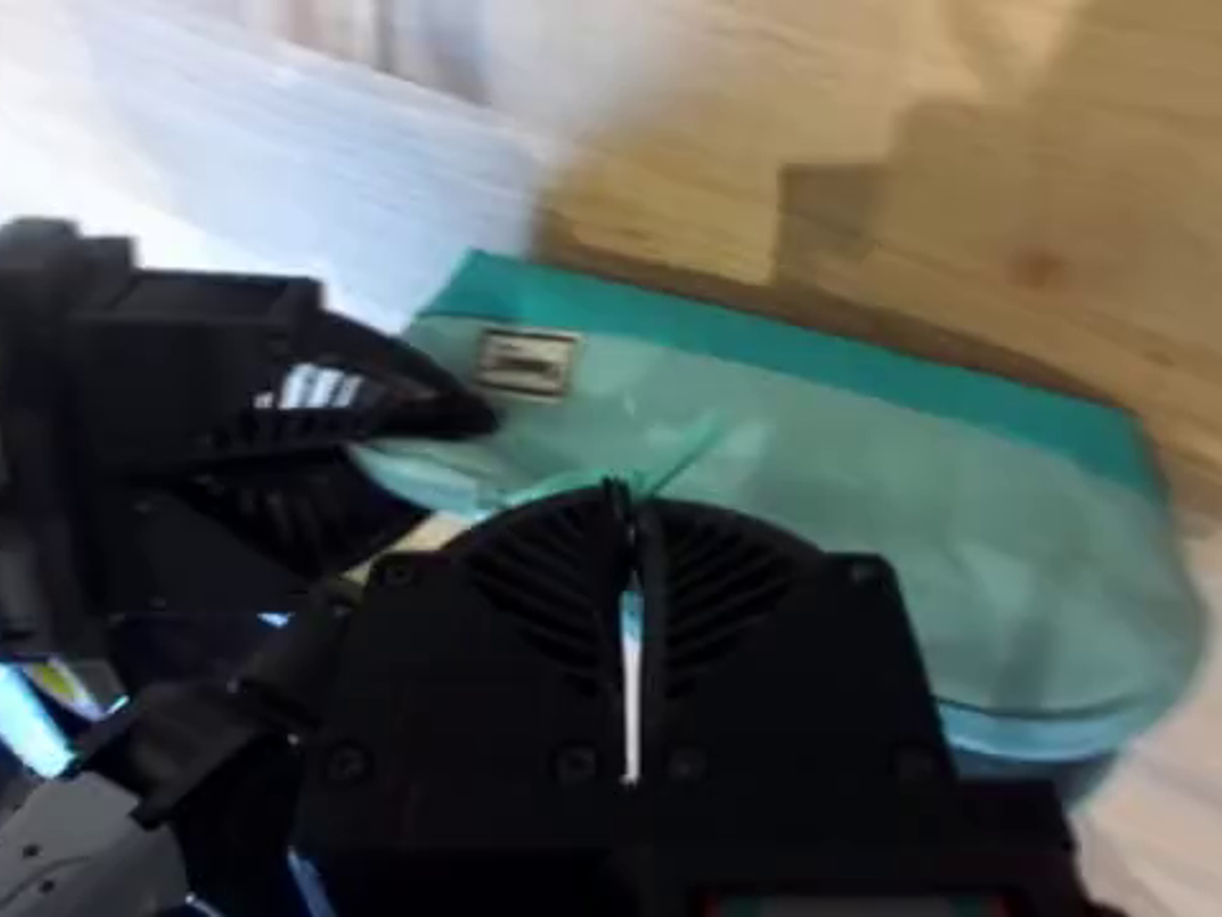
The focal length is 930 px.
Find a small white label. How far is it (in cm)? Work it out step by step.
Position in the image: (525, 357)
Opposite edges: (523, 392), (530, 328)
Span in pixels = √((530 − 523)² + (392 − 328)²) = 64 px
Actual span ≈ 1.9 cm
Depth = focal length × actual span ÷ span in pixels = 930 × 1.9 ÷ 64 = 27.6 cm
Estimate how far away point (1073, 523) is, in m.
0.216
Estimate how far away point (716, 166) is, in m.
0.255
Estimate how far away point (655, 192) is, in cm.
26.8
